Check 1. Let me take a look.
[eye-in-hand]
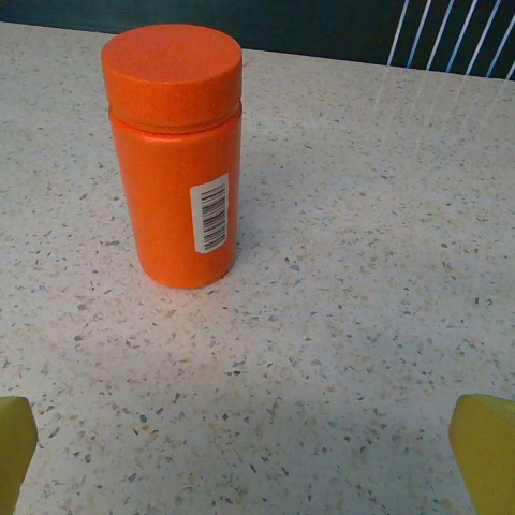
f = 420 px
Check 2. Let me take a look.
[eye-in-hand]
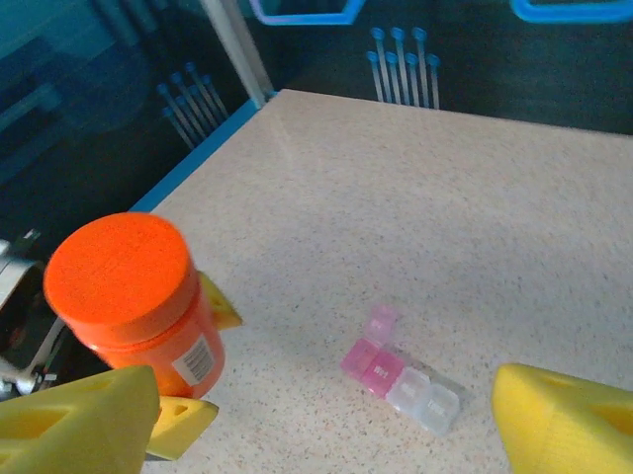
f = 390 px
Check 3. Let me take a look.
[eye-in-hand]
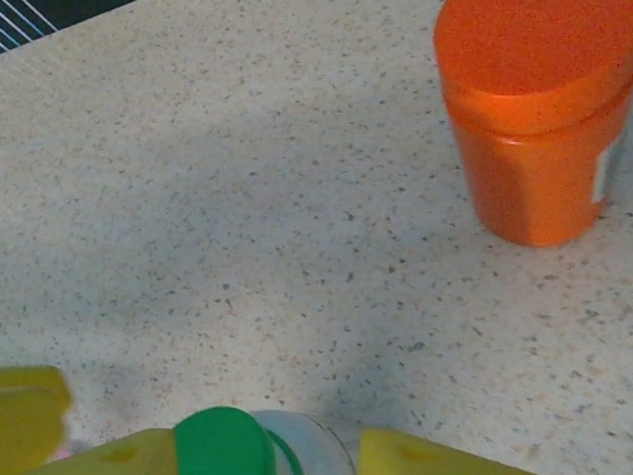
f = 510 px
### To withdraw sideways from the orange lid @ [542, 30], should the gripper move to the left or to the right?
left

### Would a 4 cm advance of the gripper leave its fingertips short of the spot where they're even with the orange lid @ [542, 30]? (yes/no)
Yes

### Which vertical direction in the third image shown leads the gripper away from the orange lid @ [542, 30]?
down

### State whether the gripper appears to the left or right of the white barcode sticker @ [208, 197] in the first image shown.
right

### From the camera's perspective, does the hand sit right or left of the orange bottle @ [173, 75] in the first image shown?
right

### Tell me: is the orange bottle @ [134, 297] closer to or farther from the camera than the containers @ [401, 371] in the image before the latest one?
closer

